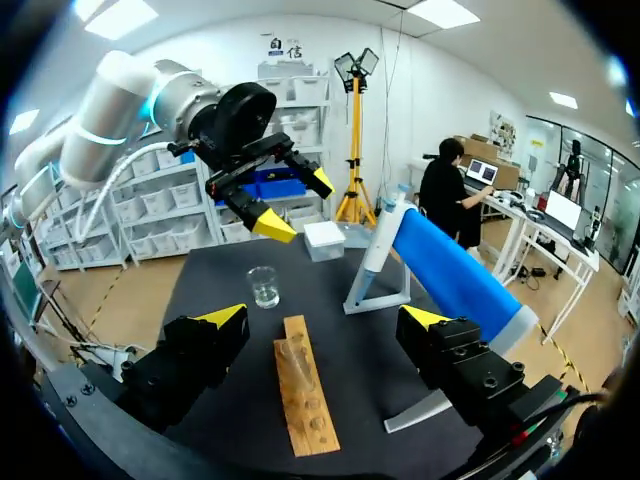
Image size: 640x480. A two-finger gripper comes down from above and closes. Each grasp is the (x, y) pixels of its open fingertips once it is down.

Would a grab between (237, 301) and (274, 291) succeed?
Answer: No

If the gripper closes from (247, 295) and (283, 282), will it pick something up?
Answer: Yes

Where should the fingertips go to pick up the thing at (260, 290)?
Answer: [[246, 289], [282, 280]]

